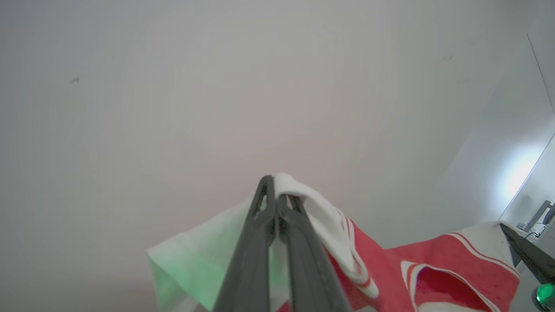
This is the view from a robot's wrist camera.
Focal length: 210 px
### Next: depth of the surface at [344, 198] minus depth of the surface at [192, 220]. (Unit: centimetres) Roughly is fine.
Roughly 10 centimetres

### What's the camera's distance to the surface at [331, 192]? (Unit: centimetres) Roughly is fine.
Roughly 39 centimetres

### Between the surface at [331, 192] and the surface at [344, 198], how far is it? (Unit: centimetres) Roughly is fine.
Roughly 4 centimetres

